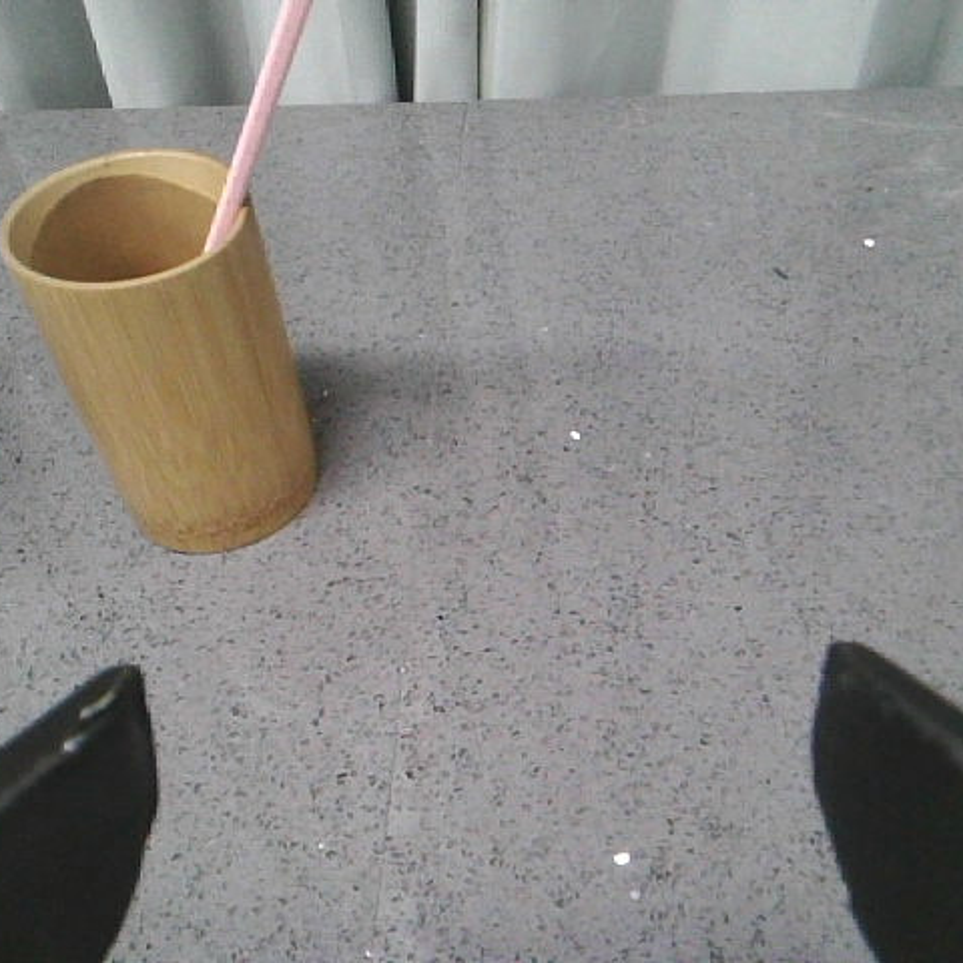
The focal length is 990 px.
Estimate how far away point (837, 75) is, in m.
0.622
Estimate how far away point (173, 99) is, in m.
0.652
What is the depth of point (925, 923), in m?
0.091
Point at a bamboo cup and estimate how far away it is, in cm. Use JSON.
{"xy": [173, 354], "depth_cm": 31.0}
